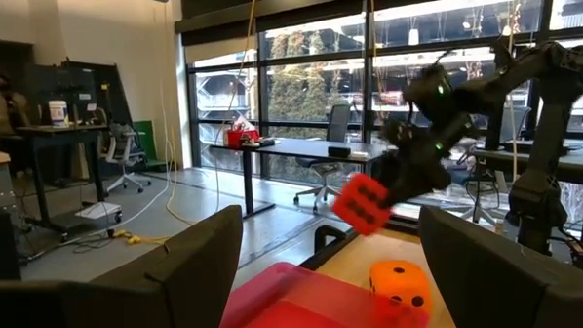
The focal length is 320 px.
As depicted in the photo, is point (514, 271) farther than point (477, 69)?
No

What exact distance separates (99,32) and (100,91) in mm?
2000

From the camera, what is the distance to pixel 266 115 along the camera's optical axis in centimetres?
454.4

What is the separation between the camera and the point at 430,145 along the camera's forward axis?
0.443m

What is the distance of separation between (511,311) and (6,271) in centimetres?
297.2

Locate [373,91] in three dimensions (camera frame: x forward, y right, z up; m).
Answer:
(3.679, 0.967, 0.851)

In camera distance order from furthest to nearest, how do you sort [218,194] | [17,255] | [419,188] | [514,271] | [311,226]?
[218,194] > [311,226] > [17,255] > [419,188] > [514,271]

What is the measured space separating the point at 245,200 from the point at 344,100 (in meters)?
1.709

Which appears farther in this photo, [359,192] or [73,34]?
[73,34]

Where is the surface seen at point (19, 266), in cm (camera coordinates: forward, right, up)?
(222.8, -190.3, -71.2)

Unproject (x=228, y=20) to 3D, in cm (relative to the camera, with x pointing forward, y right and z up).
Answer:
(447.6, -88.8, 202.2)

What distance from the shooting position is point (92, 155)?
331.7 centimetres

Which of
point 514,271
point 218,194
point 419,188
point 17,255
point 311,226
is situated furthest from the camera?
point 218,194

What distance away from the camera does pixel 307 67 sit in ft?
13.368

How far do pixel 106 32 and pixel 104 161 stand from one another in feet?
6.261

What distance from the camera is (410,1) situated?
130.25 inches

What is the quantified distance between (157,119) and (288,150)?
320.9 cm

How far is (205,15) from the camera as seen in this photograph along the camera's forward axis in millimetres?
4676

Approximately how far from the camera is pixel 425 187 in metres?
0.456

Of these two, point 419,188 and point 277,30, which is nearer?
point 419,188

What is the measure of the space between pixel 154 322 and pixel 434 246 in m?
0.078

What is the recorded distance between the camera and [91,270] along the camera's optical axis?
7.773ft

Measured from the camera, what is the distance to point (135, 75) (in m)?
4.823
